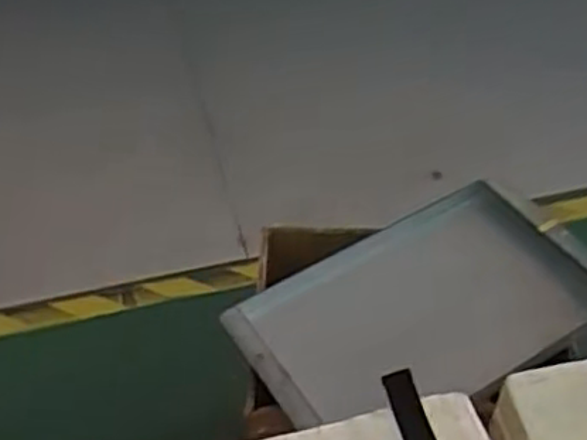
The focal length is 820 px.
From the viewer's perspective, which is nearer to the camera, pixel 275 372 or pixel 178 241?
pixel 275 372

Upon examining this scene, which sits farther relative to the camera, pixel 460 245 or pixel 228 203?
pixel 228 203

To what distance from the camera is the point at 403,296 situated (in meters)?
0.906

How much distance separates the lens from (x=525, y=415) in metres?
0.642

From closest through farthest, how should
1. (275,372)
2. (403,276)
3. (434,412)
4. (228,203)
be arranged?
(434,412), (275,372), (403,276), (228,203)

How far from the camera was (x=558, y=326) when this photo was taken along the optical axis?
81.7cm

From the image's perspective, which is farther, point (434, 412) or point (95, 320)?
point (95, 320)

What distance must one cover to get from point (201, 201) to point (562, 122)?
647 millimetres

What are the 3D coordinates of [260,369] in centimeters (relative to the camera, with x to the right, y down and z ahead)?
(-3.2, 14.7, 80.5)

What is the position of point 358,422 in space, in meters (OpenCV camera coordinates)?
(0.050, 0.156, 0.633)

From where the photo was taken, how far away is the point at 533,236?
2.960 feet

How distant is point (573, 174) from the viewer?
1.577 meters

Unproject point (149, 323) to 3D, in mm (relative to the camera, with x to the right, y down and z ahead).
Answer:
(-227, 162, 1291)

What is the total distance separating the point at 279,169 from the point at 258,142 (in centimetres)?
7.2

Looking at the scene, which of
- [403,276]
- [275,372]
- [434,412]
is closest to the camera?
[434,412]

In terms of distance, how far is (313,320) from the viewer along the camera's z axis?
89.4 centimetres

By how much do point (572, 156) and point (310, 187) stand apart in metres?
0.570

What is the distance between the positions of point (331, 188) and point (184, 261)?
0.927 ft

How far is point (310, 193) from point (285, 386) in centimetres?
50.4

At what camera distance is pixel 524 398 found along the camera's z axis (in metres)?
0.651

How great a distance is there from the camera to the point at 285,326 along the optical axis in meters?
0.887

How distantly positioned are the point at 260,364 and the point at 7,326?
0.608m

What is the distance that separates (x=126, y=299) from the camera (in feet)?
4.199
